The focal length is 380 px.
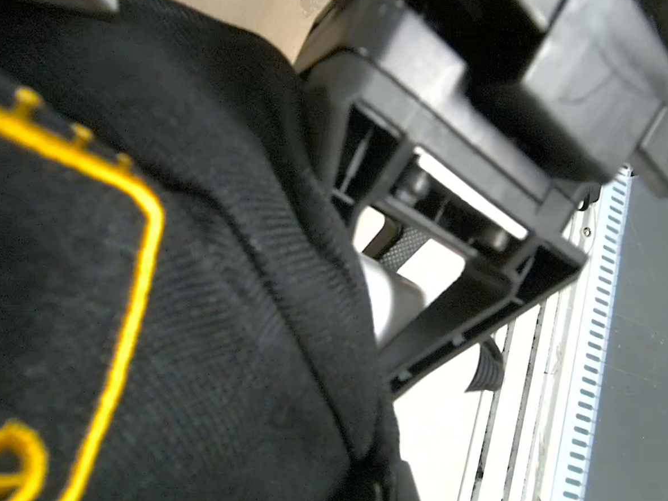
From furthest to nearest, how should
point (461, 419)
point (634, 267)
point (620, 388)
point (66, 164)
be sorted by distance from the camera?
point (634, 267)
point (620, 388)
point (461, 419)
point (66, 164)

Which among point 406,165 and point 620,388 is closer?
point 406,165

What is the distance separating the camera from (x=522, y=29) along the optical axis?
60 mm

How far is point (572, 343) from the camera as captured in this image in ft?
1.084

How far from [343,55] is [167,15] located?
3.1 centimetres

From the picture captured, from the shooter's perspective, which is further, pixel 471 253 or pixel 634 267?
pixel 634 267

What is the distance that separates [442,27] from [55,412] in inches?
3.13

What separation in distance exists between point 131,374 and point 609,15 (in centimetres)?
9.1

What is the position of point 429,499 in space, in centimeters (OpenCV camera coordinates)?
(7.6, 18.5, 28.5)

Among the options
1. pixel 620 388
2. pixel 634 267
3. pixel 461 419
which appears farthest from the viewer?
pixel 634 267

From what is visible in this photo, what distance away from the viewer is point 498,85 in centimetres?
6.2

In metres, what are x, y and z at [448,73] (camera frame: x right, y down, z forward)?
(0.020, -0.029, 0.065)

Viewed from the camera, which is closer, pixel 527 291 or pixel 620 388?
pixel 527 291

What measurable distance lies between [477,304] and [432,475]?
254mm

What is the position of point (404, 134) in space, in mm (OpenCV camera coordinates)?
(13, -19, 67)

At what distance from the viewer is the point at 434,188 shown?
77 mm

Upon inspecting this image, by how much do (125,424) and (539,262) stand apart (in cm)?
8.9

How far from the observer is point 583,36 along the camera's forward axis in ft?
0.192

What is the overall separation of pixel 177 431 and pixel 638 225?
0.472 m

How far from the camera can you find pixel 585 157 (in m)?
0.065

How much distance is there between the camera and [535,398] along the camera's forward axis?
31.5 cm

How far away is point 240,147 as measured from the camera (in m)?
0.065

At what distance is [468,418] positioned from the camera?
302 mm
